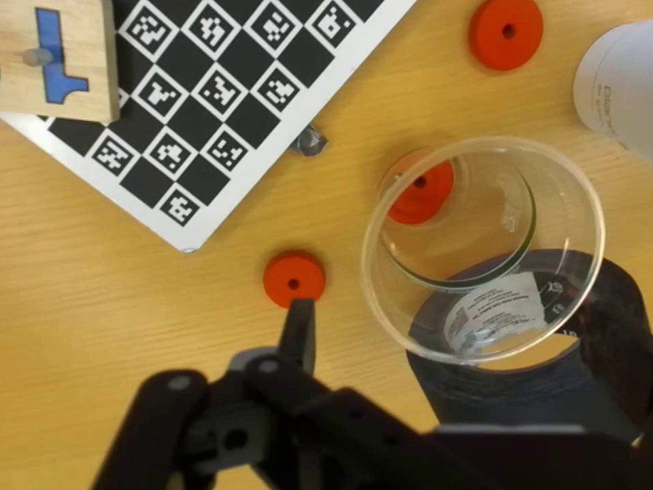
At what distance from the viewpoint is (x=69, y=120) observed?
0.248 m

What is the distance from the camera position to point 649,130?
0.652 ft

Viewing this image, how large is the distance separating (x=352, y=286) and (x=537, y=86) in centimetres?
15.7

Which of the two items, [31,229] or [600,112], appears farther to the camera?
[31,229]

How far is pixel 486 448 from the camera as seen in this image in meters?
0.089

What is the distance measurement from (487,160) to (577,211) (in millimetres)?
91

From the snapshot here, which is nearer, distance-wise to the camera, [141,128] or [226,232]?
[141,128]

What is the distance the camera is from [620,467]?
79mm

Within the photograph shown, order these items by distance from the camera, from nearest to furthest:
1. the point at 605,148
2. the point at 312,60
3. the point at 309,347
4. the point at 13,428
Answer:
the point at 309,347, the point at 312,60, the point at 605,148, the point at 13,428

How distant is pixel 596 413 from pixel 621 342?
93 mm

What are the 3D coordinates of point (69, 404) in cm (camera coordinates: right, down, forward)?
(-16.6, 10.4, 33.4)

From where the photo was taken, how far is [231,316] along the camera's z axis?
0.314 m

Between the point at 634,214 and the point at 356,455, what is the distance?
293 mm

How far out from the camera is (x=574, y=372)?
0.206m

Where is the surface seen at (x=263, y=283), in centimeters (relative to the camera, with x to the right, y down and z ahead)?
(-3.7, 2.3, 29.7)

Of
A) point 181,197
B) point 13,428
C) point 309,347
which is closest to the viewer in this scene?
point 309,347

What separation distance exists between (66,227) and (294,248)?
0.413 feet

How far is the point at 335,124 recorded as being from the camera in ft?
0.886

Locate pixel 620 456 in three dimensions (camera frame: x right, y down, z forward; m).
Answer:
(0.051, 0.037, 0.083)

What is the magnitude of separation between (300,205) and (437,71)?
104 millimetres

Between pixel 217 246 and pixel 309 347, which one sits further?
pixel 217 246

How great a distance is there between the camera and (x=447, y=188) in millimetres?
277

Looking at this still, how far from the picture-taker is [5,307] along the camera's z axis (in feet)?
0.995
